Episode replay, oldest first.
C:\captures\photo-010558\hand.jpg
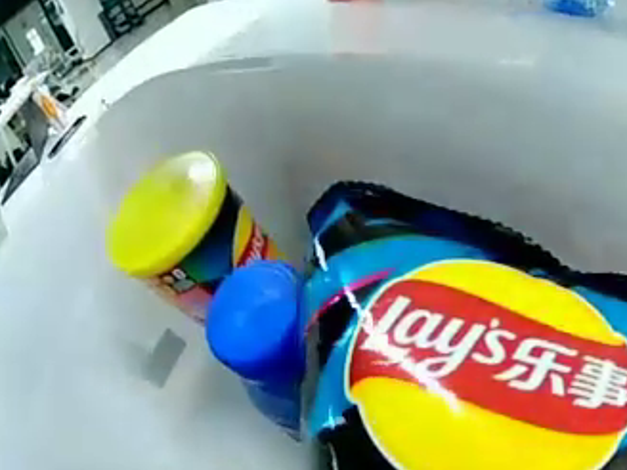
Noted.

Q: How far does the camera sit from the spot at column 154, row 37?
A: Approx. 1542 mm.
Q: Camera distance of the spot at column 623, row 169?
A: Approx. 111 mm.
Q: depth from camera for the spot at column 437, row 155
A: Approx. 165 mm.
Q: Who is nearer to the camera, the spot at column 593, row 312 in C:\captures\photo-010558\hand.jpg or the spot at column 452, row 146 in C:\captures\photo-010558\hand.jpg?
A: The spot at column 593, row 312 in C:\captures\photo-010558\hand.jpg.
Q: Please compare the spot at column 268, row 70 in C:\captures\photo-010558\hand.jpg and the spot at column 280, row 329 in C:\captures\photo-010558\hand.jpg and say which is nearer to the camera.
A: The spot at column 280, row 329 in C:\captures\photo-010558\hand.jpg.
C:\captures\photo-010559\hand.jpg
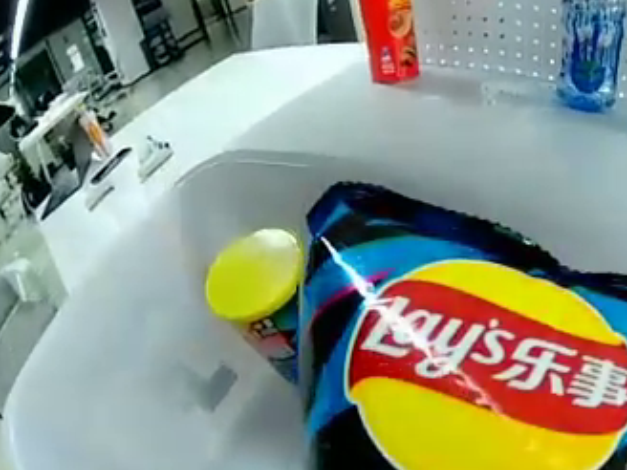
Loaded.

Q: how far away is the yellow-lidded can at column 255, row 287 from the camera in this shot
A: Approx. 237 mm.
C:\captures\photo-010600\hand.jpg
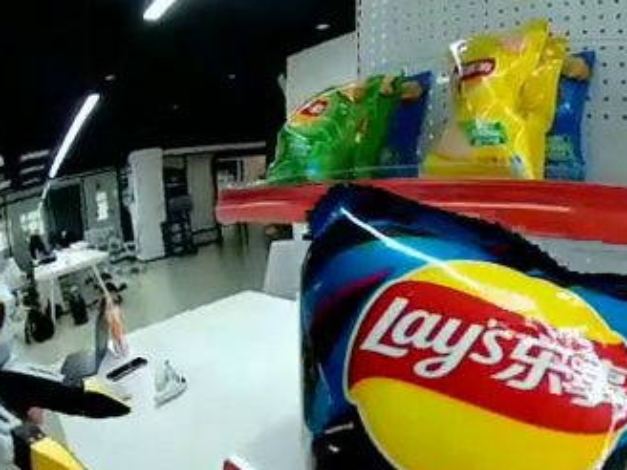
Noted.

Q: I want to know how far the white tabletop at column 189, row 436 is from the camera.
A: Approx. 882 mm.
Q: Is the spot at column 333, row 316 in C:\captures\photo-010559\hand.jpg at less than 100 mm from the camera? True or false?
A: True.
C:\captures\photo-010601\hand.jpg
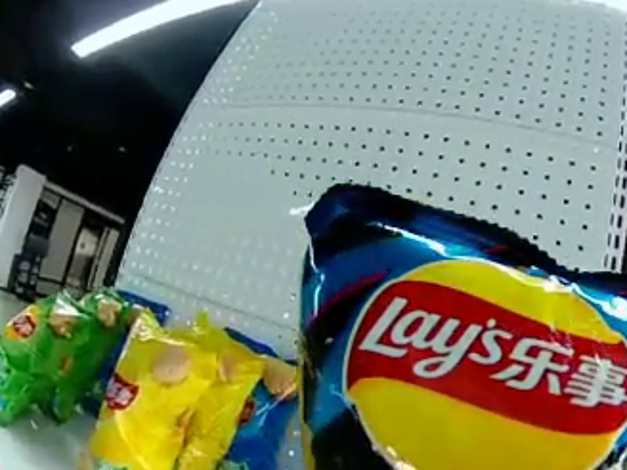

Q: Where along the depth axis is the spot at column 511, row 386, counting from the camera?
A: Approx. 53 mm.
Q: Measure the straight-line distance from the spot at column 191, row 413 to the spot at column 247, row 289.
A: Approx. 194 mm.
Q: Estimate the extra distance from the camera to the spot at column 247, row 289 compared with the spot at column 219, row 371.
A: Approx. 147 mm.
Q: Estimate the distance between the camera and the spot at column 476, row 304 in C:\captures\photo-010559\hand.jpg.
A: Approx. 67 mm.
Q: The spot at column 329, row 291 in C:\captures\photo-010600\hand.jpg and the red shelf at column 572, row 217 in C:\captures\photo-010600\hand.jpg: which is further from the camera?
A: The red shelf at column 572, row 217 in C:\captures\photo-010600\hand.jpg.
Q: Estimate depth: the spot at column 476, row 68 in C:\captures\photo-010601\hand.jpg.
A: Approx. 473 mm.
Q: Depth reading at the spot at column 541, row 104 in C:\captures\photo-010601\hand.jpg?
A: Approx. 414 mm.
